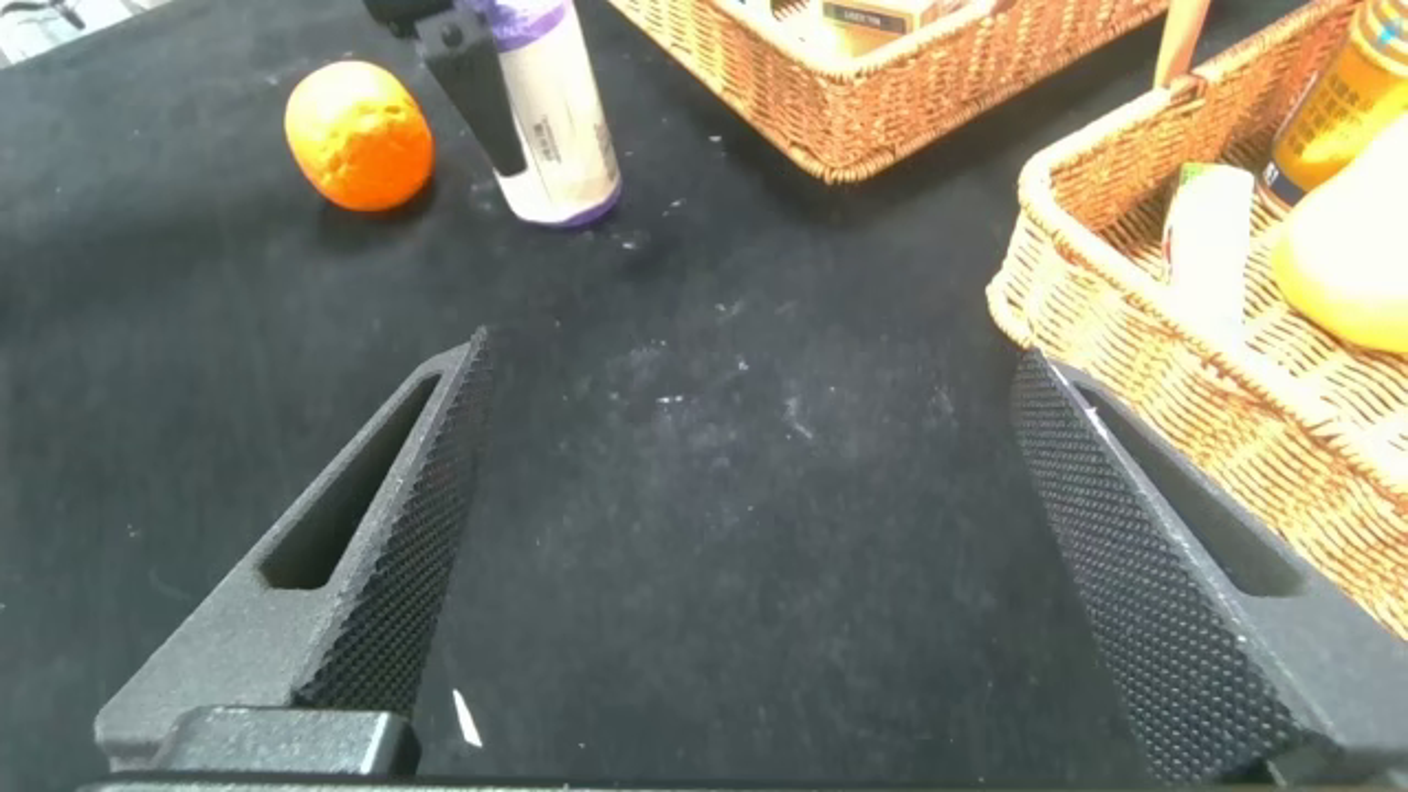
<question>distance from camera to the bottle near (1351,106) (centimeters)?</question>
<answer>27.8 cm</answer>
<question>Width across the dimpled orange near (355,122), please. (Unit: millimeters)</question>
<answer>70 mm</answer>
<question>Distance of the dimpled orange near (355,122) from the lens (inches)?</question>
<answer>14.4 in</answer>
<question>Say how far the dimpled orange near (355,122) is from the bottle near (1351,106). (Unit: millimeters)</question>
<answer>444 mm</answer>
